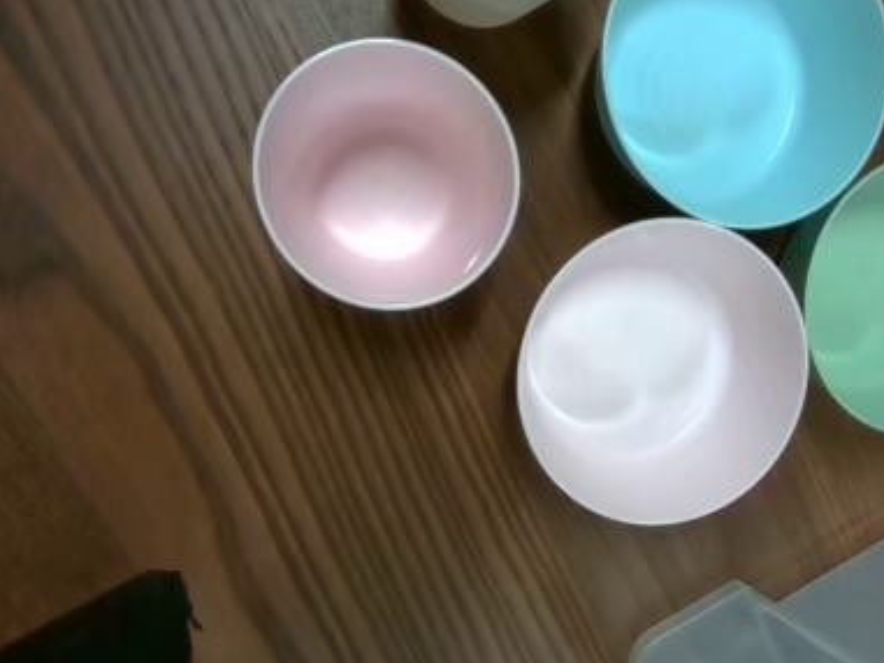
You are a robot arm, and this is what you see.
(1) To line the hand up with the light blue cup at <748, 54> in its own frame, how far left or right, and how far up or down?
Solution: Right 8.3 centimeters, up 4.1 centimeters
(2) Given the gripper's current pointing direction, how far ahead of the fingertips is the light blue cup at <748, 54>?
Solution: 27.5 centimeters
